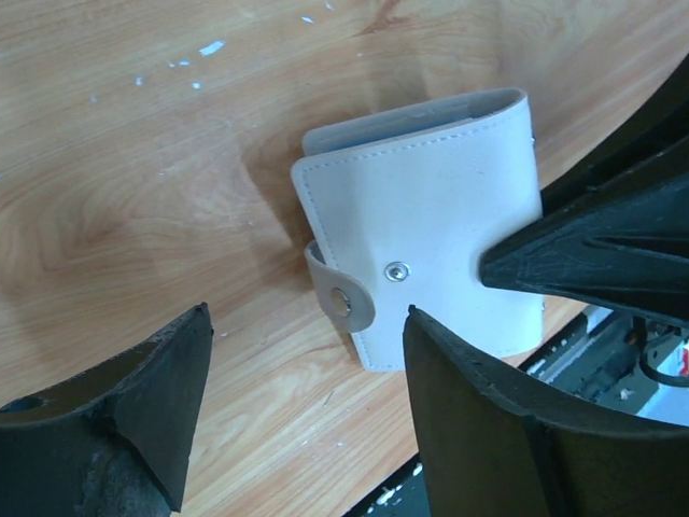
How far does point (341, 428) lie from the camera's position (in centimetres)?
21.4

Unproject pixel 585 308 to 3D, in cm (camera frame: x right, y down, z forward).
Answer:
(15.7, 3.3, 31.3)

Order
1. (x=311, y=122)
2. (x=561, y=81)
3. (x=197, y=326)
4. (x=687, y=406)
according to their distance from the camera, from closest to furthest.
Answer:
(x=197, y=326), (x=311, y=122), (x=561, y=81), (x=687, y=406)

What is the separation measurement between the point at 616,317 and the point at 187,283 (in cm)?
30.6

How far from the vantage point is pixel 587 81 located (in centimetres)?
26.5

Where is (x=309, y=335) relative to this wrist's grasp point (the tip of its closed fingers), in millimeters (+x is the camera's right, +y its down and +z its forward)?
(-3, 13, 45)

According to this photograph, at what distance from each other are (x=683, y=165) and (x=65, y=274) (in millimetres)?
183

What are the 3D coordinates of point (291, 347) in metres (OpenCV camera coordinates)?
(-0.022, 0.036, 0.190)

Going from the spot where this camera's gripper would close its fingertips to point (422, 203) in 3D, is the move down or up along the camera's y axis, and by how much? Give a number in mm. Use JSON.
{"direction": "up", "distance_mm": 37}

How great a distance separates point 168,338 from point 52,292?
2.23 inches

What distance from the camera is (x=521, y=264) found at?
165 millimetres

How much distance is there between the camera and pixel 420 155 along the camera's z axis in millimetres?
146

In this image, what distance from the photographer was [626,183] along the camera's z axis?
0.482 ft

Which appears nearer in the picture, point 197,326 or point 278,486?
point 197,326

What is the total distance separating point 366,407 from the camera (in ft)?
0.72

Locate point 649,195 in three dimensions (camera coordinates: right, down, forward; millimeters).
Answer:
(89, -18, 141)

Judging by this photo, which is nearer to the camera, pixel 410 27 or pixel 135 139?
pixel 135 139

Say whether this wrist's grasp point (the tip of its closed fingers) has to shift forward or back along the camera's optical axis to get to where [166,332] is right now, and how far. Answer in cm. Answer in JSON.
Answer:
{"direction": "back", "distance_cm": 3.4}

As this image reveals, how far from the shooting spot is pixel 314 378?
199 millimetres

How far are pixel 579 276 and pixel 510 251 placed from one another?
2.6cm

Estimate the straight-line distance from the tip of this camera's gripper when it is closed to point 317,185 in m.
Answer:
0.04

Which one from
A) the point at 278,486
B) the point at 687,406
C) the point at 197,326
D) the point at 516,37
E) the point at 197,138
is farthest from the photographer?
the point at 687,406

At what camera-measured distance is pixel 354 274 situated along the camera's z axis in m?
0.17

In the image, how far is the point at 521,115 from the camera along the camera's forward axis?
0.14 m

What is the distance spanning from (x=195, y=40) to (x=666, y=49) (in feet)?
0.99

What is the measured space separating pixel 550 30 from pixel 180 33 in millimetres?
188

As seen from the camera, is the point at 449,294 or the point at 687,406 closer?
the point at 449,294
